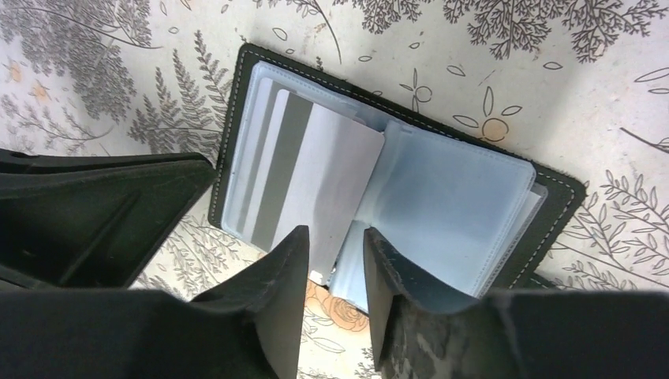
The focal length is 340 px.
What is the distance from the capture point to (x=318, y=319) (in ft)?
0.650

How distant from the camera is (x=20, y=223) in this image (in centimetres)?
13.5

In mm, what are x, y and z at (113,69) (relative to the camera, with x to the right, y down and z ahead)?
(-139, -77, 208)

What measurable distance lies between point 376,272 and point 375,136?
64 mm

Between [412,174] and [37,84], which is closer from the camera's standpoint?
[412,174]

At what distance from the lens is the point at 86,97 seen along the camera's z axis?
0.741 ft

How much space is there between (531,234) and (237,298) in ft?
0.375

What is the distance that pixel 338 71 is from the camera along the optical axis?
152mm

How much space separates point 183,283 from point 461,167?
20.4cm

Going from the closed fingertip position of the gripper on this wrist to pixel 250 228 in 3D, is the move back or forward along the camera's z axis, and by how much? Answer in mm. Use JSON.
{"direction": "forward", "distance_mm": 37}

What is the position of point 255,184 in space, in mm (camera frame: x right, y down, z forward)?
(-43, -5, 176)

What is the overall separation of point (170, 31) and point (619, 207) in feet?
0.731

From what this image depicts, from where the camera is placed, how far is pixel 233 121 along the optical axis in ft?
0.575

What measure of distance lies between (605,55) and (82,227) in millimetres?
214

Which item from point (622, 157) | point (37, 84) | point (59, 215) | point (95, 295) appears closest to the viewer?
point (95, 295)

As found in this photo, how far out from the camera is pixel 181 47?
18.3cm

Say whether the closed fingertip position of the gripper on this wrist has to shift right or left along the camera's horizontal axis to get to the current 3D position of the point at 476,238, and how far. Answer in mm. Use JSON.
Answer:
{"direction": "right", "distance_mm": 57}

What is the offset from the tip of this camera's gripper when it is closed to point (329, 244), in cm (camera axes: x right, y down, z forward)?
(-0.3, 0.7, 1.9)

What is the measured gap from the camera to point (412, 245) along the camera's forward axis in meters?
0.150

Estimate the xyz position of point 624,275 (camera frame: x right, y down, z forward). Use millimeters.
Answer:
(110, 32, 130)

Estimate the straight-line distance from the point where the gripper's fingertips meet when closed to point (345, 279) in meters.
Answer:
0.032

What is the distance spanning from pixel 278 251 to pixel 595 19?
130mm

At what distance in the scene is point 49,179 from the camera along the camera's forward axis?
0.456 ft

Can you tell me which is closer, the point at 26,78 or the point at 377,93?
the point at 377,93

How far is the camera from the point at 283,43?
15.9 cm

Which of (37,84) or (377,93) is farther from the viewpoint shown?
(37,84)

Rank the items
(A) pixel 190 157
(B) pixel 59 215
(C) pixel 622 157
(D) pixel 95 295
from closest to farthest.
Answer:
(D) pixel 95 295 → (C) pixel 622 157 → (B) pixel 59 215 → (A) pixel 190 157
